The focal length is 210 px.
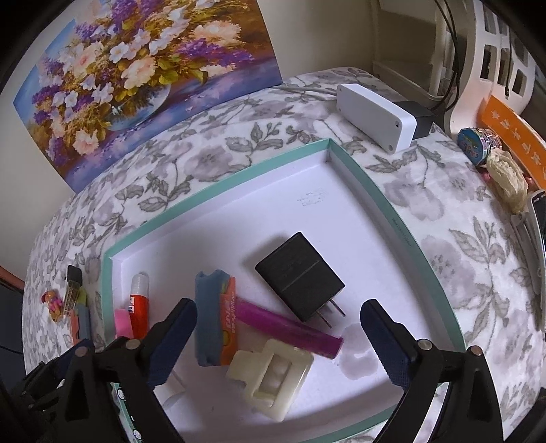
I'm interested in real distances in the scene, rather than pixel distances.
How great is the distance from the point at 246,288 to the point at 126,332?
11.5 centimetres

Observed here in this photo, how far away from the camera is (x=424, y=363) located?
51 millimetres

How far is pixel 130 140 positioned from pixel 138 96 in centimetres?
10.2

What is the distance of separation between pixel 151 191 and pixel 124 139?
0.211 meters

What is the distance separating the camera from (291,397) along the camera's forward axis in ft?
0.333

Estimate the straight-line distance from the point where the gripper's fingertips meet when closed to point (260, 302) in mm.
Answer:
38

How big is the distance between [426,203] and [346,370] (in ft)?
0.563

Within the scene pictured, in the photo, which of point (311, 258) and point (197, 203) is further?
point (197, 203)

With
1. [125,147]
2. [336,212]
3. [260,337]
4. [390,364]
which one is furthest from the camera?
[125,147]

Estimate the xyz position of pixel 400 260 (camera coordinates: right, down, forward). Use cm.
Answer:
(10.2, 1.7, 15.1)

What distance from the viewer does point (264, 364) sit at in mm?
116

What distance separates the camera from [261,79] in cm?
30.6

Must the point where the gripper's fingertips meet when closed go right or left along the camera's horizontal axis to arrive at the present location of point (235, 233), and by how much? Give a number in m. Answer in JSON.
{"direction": "left", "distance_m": 0.039}

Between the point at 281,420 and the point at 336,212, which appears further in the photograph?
the point at 336,212

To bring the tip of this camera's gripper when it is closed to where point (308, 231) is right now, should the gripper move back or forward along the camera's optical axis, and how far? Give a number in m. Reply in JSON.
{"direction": "forward", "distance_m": 0.051}

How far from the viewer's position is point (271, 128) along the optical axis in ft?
0.834

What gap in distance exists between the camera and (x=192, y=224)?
0.690 feet

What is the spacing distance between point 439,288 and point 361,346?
0.233ft

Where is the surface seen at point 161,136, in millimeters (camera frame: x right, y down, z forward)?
(-226, -205, 332)

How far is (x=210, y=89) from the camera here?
11.87 inches

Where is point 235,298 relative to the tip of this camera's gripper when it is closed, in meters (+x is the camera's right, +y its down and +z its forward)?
(-0.033, 0.009, 0.029)

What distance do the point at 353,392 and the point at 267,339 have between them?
0.263 feet

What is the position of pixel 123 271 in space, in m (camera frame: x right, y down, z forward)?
(-0.192, 0.039, 0.209)

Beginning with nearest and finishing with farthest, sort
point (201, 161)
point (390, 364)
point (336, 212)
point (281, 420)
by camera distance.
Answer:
1. point (390, 364)
2. point (281, 420)
3. point (336, 212)
4. point (201, 161)

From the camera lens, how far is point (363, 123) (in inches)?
8.45

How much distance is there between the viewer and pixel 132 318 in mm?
156

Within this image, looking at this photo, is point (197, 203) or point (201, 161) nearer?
point (197, 203)
